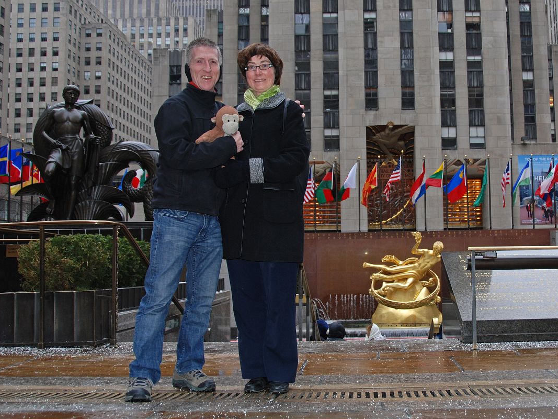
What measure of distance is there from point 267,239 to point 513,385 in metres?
1.75

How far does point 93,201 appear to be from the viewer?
14424mm

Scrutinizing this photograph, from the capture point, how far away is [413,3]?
45.4m

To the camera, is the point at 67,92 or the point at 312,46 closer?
the point at 67,92

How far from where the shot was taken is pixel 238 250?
3881 millimetres

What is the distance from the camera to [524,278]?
250 inches

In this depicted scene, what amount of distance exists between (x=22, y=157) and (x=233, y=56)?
24011 mm

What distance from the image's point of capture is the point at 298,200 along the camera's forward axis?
3.93 m

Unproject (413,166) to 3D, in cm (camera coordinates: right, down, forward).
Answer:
(1014, -324, 4408)

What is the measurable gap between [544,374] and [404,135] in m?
42.1

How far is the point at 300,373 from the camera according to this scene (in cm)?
420

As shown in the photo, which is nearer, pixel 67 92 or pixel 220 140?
pixel 220 140

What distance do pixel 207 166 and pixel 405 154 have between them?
42.9 m

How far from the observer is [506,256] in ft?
18.5

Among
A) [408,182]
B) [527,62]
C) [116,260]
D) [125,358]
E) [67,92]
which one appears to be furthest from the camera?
[527,62]

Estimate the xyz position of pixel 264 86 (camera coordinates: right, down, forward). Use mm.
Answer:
(-101, -850, 4042)

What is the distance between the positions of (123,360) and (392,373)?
227cm

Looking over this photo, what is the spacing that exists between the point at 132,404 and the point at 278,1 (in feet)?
154

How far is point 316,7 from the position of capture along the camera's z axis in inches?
1845

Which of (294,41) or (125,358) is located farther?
(294,41)

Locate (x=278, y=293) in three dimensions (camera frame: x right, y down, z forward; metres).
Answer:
(0.00, 0.54, 3.79)

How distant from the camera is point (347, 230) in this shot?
43.2 metres

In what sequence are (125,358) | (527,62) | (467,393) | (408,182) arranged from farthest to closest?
(527,62) > (408,182) > (125,358) > (467,393)
